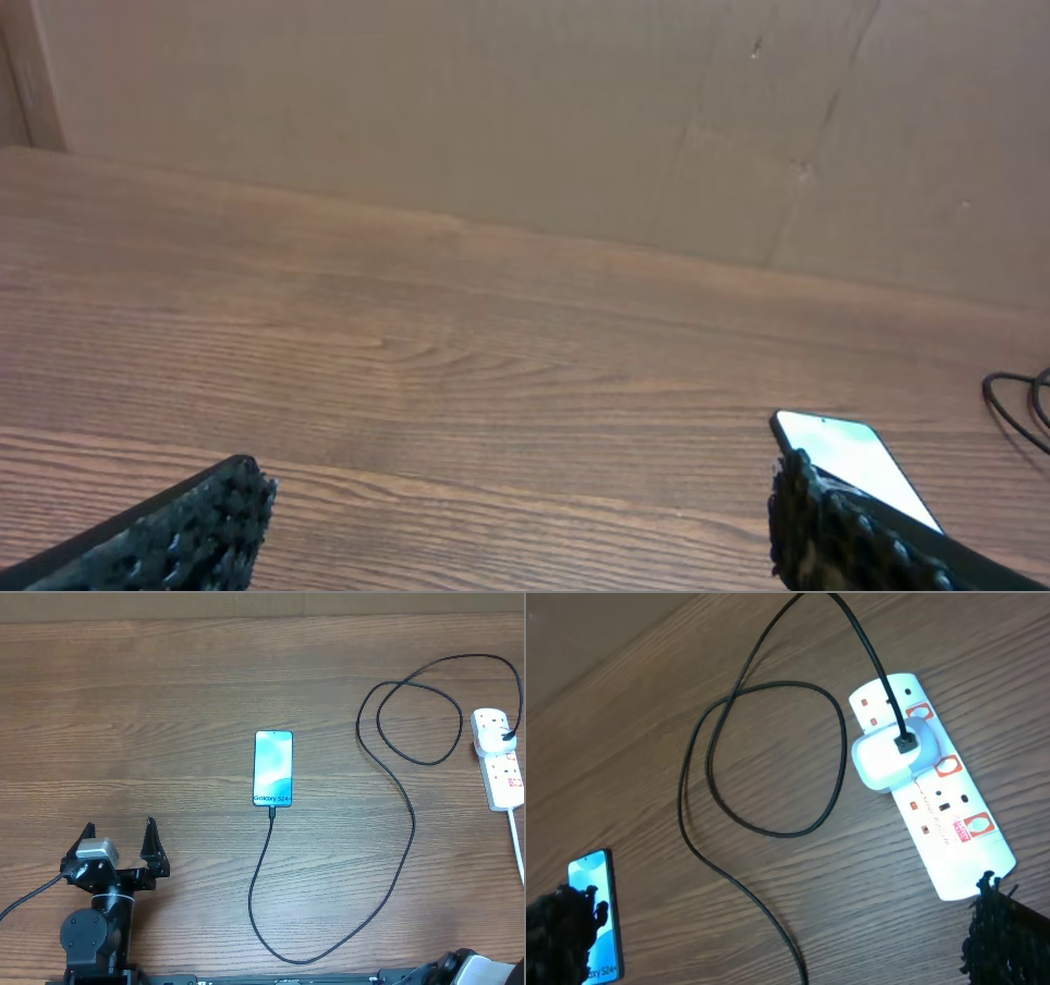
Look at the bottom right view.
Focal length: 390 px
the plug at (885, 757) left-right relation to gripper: right
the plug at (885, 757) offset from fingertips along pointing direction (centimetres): 23
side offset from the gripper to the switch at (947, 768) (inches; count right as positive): +5
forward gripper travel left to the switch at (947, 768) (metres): 0.23
